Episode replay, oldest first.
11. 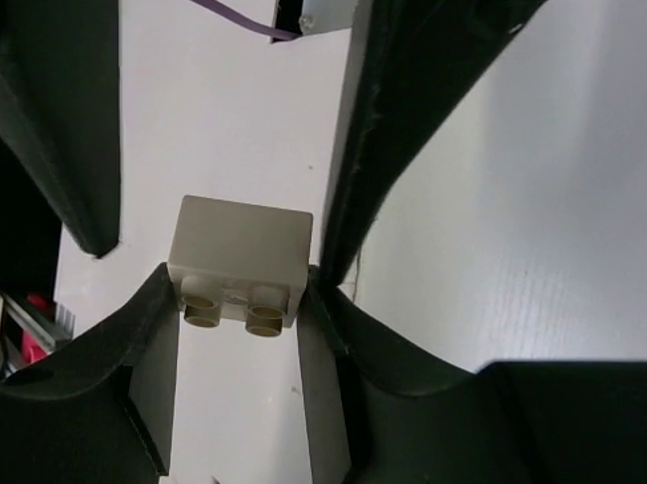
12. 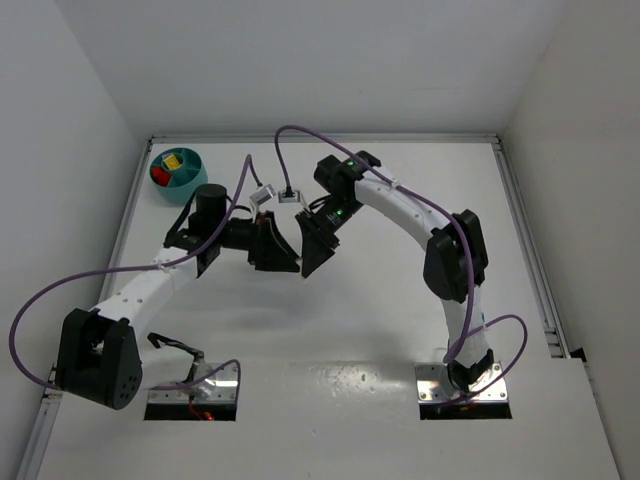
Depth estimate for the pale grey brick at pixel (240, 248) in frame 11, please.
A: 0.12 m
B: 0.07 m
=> A: 0.12 m
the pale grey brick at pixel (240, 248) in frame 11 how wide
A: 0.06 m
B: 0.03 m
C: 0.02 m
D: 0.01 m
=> B: 0.03 m
